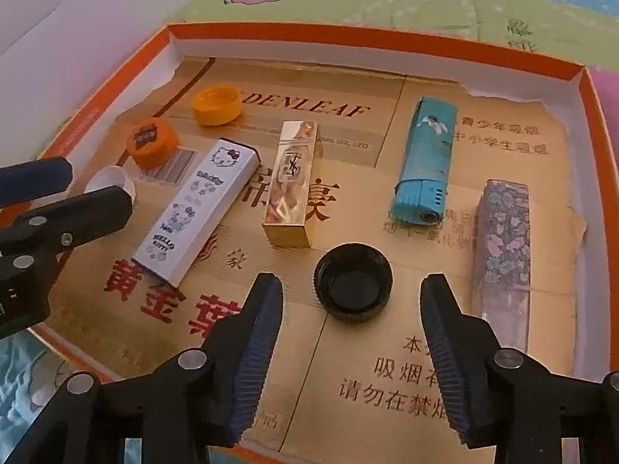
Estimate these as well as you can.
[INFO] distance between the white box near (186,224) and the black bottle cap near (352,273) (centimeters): 8
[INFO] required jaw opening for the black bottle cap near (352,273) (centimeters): 3
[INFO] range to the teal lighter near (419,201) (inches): 6
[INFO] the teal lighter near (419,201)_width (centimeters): 2
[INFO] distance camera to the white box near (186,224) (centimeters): 17
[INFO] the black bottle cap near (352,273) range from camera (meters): 0.15
